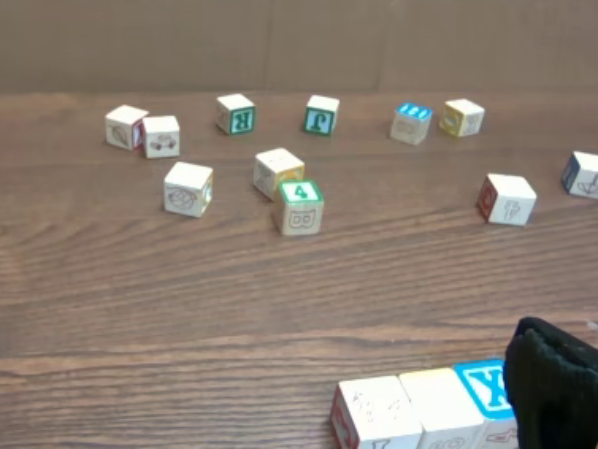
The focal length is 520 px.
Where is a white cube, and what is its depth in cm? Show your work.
Location: (508, 195)
Edge pixels: (504, 222), (509, 177)
Apparent span = √((509 - 504)² + (222 - 177)²) = 45 px
Actual span ≈ 3.8 cm
Distance = focal length · actual span / apparent span = 520 · 3.8 / 45 = 43.9 cm
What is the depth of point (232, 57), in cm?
61.9
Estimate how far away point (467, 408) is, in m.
0.239
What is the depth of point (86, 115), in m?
0.552
